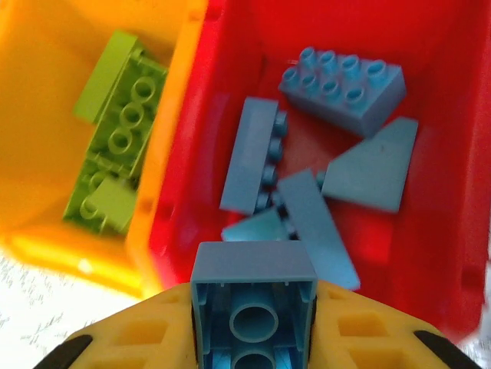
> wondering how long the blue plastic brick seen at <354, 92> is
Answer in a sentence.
Physically, the blue plastic brick seen at <354, 92> is about 6 cm in length.
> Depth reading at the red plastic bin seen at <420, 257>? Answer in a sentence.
In camera coordinates, the red plastic bin seen at <420, 257> has a depth of 13 cm.
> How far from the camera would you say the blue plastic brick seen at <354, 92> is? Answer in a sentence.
Relative to the camera, the blue plastic brick seen at <354, 92> sits at a depth of 15 cm.
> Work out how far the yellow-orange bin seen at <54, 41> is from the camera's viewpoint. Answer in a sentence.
Along the camera's viewing axis, the yellow-orange bin seen at <54, 41> is 17 cm out.
